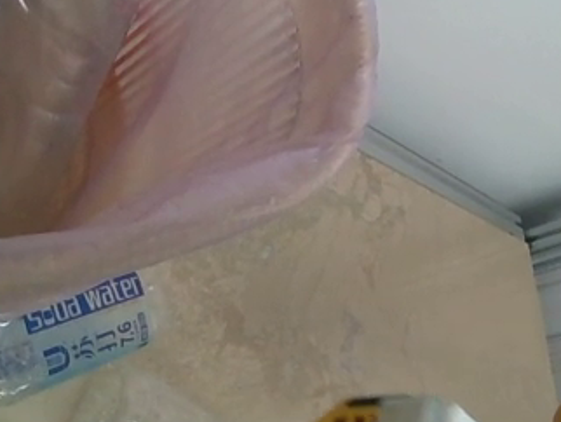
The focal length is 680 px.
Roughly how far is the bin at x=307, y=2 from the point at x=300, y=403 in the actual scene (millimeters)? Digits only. 406
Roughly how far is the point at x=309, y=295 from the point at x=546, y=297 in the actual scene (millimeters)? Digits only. 513
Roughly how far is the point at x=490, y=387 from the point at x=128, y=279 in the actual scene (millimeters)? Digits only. 496
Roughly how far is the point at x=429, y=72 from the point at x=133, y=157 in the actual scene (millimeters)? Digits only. 593
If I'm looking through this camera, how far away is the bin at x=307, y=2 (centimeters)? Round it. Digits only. 19
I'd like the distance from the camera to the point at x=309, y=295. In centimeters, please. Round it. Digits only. 59
